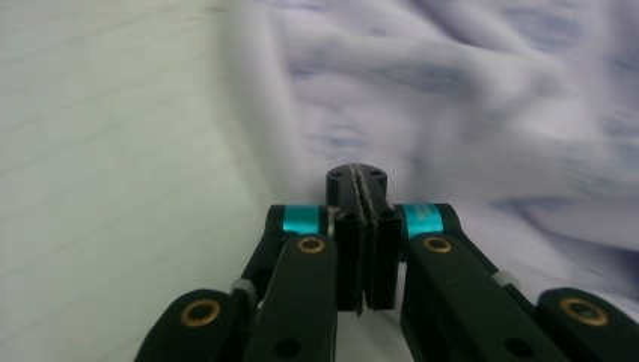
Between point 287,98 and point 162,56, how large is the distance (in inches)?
2.61

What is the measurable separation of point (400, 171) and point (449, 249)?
6.3cm

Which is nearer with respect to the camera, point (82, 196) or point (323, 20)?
point (82, 196)

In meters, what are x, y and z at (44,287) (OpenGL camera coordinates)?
(-0.086, -0.033, -0.102)

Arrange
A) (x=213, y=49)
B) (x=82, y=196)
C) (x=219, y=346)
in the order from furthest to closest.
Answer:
(x=213, y=49) → (x=82, y=196) → (x=219, y=346)

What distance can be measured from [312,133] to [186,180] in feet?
0.169

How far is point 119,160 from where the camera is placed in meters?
0.124

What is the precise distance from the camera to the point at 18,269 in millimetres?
104

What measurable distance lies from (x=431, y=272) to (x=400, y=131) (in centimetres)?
8.5

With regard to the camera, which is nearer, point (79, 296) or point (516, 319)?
point (516, 319)

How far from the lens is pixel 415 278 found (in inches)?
2.75

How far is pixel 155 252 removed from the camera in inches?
4.24

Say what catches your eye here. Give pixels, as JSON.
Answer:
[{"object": "cloth", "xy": [467, 97]}]

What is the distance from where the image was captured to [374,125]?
0.458 ft

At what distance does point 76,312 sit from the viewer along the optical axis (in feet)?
0.323

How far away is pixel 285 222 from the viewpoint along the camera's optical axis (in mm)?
85

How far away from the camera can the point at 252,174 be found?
0.123 metres

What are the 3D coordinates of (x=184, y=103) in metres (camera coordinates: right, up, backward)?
(-0.057, 0.033, -0.138)
